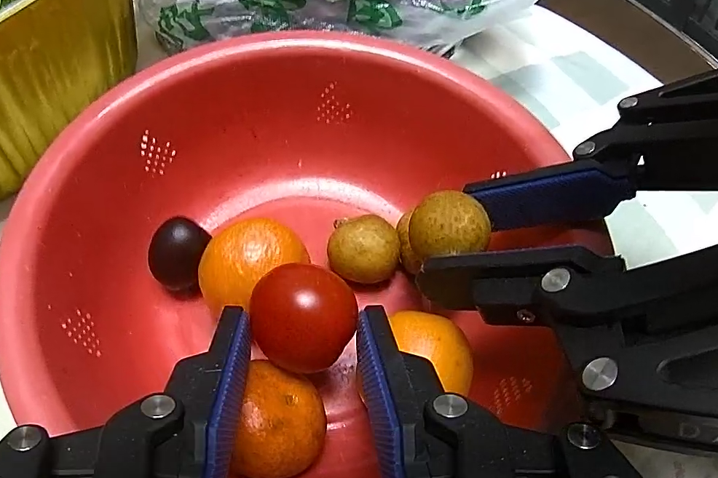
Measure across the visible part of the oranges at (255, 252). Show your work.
Actual span ≈ 3.7 cm
Edge pixels: (201, 295), (288, 227)
Apparent span = √((288 - 201)² + (295 - 227)²) = 110 px
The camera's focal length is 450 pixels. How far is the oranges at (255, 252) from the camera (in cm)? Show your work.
Depth = focal length × actual span / apparent span = 450 × 3.7 / 110 = 15.1 cm
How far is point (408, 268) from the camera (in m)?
0.168
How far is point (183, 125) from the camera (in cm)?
18.2
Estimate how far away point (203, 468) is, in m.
0.066
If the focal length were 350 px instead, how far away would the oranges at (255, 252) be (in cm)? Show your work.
Depth = focal length × actual span / apparent span = 350 × 3.7 / 110 = 11.8 cm
